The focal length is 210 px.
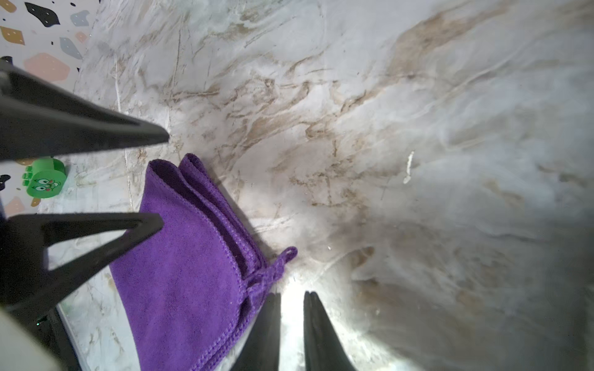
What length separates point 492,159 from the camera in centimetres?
10.0

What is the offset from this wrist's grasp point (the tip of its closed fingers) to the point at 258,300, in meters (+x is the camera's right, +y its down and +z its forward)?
(-0.024, 0.024, 0.046)

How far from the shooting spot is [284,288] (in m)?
0.142

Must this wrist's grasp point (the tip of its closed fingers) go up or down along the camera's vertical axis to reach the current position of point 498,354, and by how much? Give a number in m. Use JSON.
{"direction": "down", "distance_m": 0.019}

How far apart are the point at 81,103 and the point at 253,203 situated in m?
0.107

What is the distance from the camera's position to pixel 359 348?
11.6 centimetres

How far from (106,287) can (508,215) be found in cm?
38.0

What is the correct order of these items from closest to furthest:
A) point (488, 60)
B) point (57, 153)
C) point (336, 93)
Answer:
1. point (57, 153)
2. point (488, 60)
3. point (336, 93)

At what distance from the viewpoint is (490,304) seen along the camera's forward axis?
9.4cm

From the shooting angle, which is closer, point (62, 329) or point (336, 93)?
point (336, 93)

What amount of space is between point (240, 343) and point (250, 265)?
0.081m

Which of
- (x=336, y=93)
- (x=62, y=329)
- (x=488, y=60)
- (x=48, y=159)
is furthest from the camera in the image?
(x=48, y=159)

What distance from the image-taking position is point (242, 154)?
0.178 meters

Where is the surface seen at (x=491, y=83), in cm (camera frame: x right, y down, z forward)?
(10.1, -4.7, 10.5)

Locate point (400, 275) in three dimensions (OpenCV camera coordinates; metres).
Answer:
(0.058, 0.046, 0.112)

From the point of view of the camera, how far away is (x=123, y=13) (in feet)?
1.152

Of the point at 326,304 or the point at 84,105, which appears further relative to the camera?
the point at 326,304

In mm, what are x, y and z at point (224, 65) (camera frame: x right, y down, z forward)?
(-68, -110, 206)

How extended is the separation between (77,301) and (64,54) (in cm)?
48.1

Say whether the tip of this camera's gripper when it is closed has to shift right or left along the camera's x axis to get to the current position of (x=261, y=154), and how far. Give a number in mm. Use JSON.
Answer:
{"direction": "left", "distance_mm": 26}

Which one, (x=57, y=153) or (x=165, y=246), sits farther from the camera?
(x=165, y=246)

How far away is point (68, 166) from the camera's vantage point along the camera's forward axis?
0.376 metres

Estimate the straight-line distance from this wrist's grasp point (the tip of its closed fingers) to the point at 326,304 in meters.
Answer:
0.043

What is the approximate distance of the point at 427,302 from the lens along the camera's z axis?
0.104 m

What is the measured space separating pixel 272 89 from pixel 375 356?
0.595ft

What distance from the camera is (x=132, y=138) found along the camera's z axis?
0.346 feet

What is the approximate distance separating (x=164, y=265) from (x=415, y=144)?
0.221 m
